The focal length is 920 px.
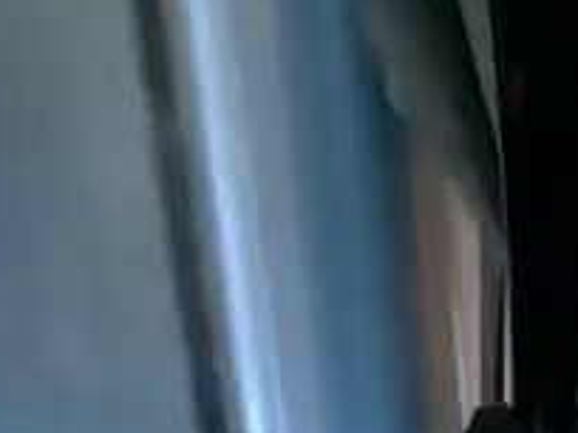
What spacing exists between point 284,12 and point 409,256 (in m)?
0.058

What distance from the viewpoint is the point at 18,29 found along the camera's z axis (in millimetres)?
1619

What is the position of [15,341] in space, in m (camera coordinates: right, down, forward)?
(-0.484, 0.230, 1.778)

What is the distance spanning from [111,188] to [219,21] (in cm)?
139.2

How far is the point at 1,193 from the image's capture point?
1724mm

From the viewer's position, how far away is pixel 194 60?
18.0 cm

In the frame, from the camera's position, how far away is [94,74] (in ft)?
5.008

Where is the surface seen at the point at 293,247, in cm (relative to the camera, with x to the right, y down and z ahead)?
(0.2, 0.6, 18.6)

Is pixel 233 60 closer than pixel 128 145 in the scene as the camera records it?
Yes

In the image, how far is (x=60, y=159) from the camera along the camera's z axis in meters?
1.610

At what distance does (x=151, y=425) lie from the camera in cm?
158.1

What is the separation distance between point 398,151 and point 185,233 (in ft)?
4.171

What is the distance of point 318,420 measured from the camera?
18.9 centimetres

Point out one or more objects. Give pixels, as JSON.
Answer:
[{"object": "dark fork", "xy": [553, 106]}]

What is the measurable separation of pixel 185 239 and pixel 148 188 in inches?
4.01

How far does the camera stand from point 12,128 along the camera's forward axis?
5.495ft
